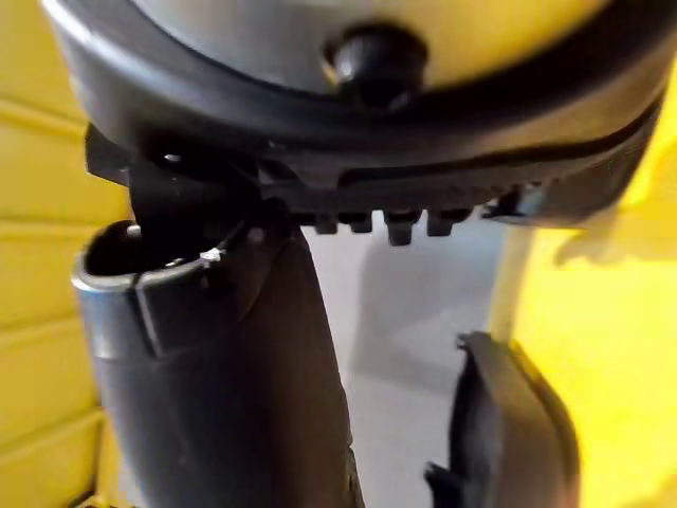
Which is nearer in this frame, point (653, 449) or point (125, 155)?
point (125, 155)

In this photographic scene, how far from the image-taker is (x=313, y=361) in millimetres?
72

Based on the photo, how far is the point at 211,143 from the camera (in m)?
0.058

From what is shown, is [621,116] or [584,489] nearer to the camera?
[621,116]

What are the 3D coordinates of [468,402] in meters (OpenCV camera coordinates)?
(0.058, 0.068, 0.150)

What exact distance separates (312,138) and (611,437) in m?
0.167

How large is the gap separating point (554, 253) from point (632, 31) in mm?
107

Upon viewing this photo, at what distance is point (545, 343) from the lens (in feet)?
0.526

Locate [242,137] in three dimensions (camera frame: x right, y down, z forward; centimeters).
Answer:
(-1.8, -2.1, 5.7)

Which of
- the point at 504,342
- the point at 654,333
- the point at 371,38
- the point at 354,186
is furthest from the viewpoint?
the point at 504,342

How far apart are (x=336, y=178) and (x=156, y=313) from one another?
0.041 meters

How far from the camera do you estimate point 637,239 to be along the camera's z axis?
0.383 ft

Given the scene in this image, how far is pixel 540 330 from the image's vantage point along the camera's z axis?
0.165 metres

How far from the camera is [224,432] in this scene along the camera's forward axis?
6.1 cm

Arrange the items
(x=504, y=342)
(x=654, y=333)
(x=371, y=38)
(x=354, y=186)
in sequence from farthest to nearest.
(x=504, y=342) → (x=654, y=333) → (x=354, y=186) → (x=371, y=38)

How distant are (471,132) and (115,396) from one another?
8.1 centimetres

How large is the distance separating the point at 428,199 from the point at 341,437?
64mm

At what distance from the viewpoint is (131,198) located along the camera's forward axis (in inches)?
2.59

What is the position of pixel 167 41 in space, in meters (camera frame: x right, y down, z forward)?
(-0.029, -0.035, 0.052)

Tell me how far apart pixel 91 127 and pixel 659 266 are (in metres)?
0.172

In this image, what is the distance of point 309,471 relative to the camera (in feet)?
0.240

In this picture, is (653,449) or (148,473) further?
(653,449)

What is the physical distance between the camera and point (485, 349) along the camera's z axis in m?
0.153
